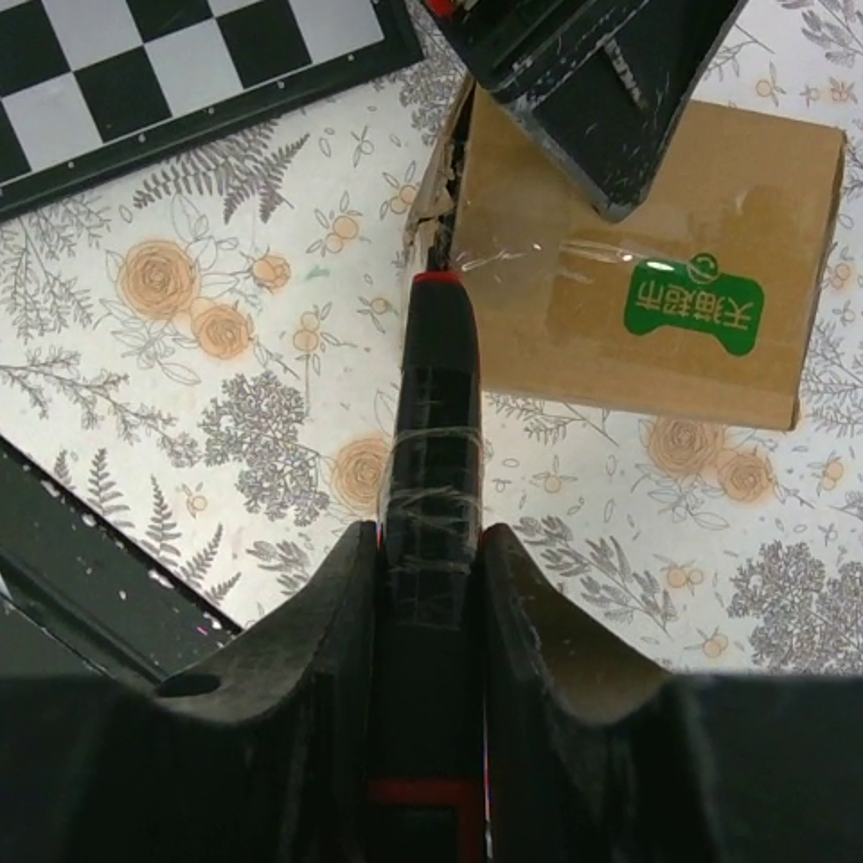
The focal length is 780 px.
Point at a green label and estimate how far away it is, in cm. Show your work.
Pixel: (705, 301)
Opposite edges: (631, 286), (761, 313)
Apparent size = √((761 − 631)² + (313 − 286)²) = 133 px
Actual size ≈ 4.1 cm
Depth = focal length × actual size / apparent size = 780 × 4.1 / 133 = 24.0 cm
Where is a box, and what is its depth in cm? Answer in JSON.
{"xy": [642, 313], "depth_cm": 23.3}
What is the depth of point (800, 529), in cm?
43.7
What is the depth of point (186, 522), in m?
0.411
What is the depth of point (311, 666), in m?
0.078
